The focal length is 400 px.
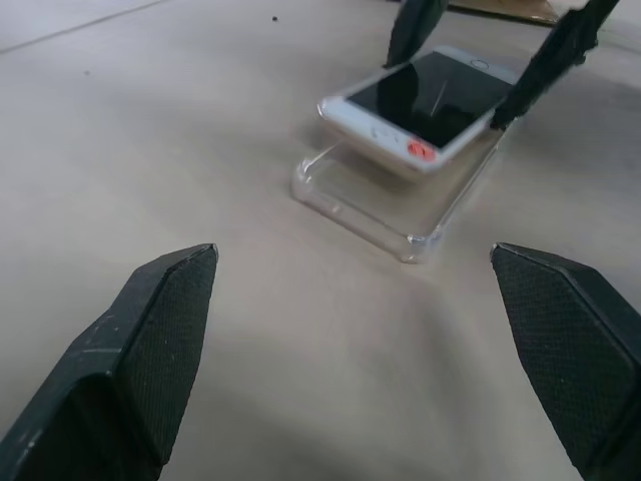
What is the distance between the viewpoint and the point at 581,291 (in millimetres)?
68

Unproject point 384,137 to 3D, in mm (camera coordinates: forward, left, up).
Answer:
(150, -24, 39)

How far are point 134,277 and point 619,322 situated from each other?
0.083 m

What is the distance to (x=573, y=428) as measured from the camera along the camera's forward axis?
0.069 m

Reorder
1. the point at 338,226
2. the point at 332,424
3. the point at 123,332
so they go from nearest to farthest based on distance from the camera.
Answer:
the point at 123,332 → the point at 332,424 → the point at 338,226

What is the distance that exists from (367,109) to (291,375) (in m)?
0.109

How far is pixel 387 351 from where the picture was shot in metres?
0.111

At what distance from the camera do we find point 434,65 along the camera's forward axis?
20.5 centimetres

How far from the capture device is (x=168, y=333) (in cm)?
7.0

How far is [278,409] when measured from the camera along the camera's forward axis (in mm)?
96

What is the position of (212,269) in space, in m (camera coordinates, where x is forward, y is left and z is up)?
(0.096, 0.026, -0.007)

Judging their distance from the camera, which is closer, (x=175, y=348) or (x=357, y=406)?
(x=175, y=348)

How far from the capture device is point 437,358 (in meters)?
0.111

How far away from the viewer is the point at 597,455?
0.208ft

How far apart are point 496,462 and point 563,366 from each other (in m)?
0.036

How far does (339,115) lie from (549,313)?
0.107 meters

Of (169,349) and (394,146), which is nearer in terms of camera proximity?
(169,349)
